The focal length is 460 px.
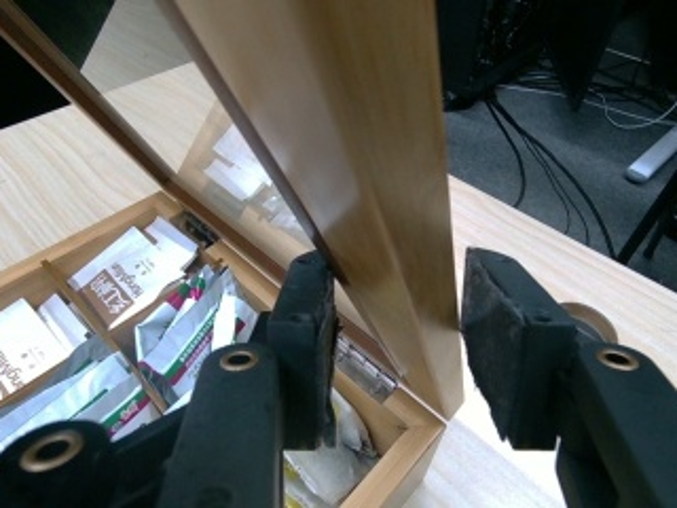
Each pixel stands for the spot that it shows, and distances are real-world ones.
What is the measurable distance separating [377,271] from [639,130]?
2.01 m

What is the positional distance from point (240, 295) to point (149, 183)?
234 mm

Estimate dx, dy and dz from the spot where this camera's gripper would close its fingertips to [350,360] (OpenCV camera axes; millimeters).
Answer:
(-8, 45, 110)

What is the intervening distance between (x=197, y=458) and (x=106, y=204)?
407 mm

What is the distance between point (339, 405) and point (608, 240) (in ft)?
4.33

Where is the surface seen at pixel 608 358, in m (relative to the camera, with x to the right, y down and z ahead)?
(0.041, 0.016, 0.067)

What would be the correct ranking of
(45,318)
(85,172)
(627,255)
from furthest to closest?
(627,255) > (85,172) > (45,318)

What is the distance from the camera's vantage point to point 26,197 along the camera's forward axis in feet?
1.36

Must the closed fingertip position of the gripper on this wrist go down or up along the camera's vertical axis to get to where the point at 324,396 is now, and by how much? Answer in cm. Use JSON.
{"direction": "down", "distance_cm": 1.8}

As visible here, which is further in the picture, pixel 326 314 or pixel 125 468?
pixel 326 314

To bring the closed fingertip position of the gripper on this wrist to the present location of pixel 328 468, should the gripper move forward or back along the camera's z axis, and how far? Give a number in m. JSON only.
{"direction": "forward", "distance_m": 0.099}

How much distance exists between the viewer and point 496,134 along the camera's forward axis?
164.6cm

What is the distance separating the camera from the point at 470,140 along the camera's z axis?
1.61 metres

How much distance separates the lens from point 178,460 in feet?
0.17

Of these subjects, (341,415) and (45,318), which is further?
(45,318)

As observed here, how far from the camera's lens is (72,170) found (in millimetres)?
441

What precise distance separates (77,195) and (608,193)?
1491 millimetres

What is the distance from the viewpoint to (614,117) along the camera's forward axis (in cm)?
173.6

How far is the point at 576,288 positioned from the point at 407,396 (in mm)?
210

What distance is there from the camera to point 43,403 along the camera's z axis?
19.8cm

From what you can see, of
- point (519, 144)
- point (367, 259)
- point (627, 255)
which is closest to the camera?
point (367, 259)

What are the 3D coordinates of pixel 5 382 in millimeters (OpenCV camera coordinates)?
(-169, 65, 240)

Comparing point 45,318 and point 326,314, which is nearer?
point 326,314

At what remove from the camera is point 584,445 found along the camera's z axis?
66mm

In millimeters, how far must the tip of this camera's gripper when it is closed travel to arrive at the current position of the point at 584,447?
56

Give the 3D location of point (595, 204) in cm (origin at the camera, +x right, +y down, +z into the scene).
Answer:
(79.8, -15.4, 138.5)

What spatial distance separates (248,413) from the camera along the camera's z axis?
0.195ft
